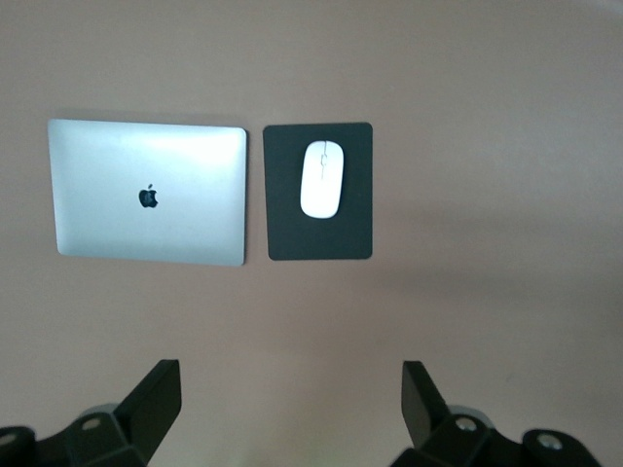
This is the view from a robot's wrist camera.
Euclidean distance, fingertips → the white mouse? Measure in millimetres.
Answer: 429 mm.
